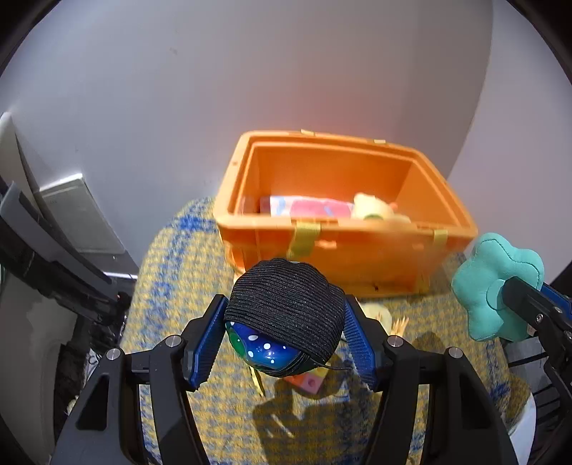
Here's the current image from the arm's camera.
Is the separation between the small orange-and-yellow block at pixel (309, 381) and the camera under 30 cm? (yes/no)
Yes
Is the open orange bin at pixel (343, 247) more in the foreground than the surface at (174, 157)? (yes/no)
Yes
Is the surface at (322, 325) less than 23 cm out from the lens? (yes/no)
Yes
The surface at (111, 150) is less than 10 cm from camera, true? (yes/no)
No
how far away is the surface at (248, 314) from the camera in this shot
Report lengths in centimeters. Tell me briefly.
9.3 cm or so.
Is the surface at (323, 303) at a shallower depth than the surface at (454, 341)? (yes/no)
Yes
